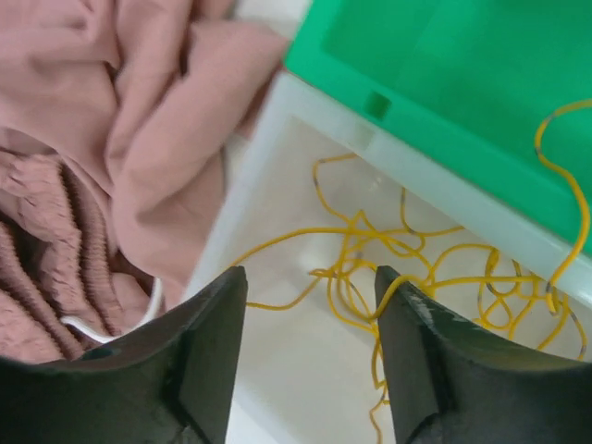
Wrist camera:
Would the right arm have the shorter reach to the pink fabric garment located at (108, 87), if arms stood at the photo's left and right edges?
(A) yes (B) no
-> (B)
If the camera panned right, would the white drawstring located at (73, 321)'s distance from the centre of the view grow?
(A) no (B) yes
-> (B)
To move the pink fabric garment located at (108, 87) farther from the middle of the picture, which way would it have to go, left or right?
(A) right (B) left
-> (B)
